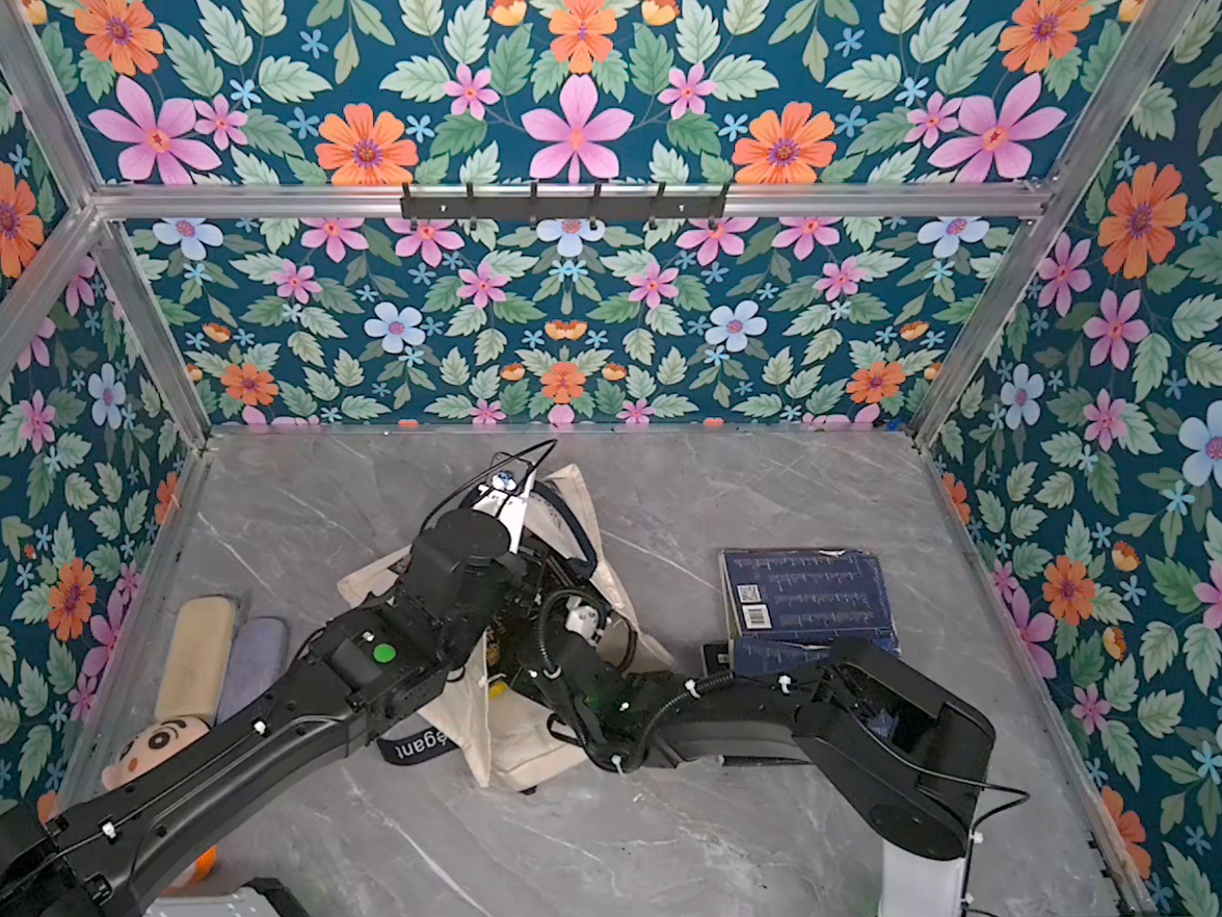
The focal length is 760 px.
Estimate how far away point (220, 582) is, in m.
1.047
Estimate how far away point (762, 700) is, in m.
0.569
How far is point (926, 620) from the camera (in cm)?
100.8
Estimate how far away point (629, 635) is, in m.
0.827
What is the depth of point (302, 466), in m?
1.189
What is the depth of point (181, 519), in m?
1.168
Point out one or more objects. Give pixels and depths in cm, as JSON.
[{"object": "dark blue barcode book", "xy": [820, 594], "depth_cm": 97.2}, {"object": "beige glasses case", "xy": [203, 638], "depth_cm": 95.4}]
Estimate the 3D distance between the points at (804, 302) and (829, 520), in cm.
31.8
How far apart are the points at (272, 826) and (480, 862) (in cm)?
23.4
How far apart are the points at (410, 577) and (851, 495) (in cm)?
83.3
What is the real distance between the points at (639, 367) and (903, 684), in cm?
73.6
